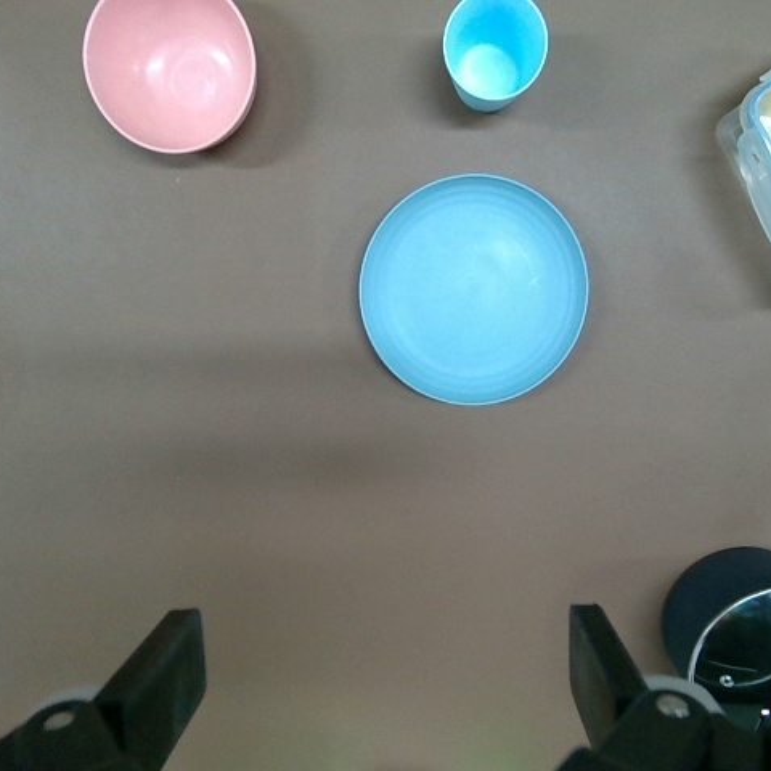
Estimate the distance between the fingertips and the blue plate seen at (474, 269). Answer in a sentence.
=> The straight-line distance between the gripper tips and the blue plate is 42.5cm.
